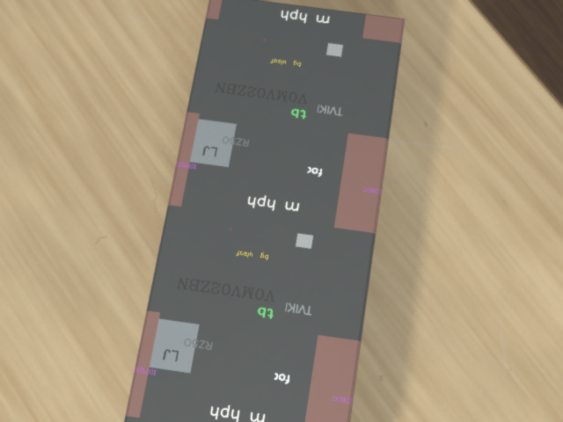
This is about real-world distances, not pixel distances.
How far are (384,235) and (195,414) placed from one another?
148 mm

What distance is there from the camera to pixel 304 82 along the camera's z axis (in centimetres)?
45.4

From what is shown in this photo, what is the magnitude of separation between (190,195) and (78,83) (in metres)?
0.141

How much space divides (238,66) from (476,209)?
0.127m

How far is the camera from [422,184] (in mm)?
545

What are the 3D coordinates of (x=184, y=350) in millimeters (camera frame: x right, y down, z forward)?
(-28, 40, 419)

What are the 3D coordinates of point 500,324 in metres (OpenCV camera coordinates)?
(0.078, 0.040, 0.522)

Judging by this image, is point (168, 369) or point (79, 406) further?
point (79, 406)

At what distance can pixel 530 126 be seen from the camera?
55.4cm

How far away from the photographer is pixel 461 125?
1.819ft

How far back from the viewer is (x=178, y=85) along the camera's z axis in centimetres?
56.2

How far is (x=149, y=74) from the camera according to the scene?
22.22 inches

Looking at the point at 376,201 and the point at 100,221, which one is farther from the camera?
the point at 100,221

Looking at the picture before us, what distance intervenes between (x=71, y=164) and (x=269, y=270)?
0.478ft

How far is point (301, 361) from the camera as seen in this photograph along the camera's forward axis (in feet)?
1.368

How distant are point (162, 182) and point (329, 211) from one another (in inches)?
4.90

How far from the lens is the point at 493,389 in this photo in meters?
0.512

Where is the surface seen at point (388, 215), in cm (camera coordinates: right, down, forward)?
(3.9, 0.2, 53.9)

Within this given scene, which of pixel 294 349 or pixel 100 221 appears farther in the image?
pixel 100 221

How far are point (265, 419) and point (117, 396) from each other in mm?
115

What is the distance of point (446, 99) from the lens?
0.559 meters
